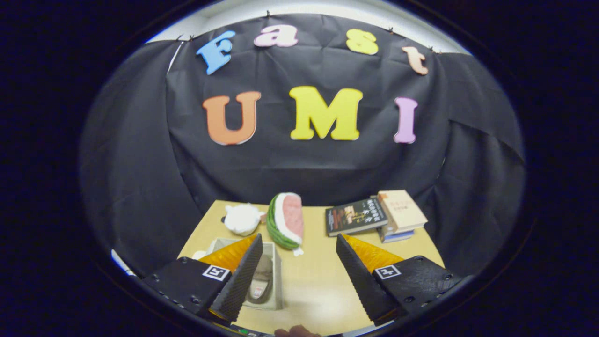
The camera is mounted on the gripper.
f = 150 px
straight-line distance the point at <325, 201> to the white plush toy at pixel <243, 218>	52.2 cm
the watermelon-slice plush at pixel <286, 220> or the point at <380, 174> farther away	The point at <380, 174>
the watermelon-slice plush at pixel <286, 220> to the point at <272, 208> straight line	8.5 cm
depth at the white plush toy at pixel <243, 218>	57.0 cm
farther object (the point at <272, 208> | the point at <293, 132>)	The point at <293, 132>
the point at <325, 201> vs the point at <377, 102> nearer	The point at <377, 102>
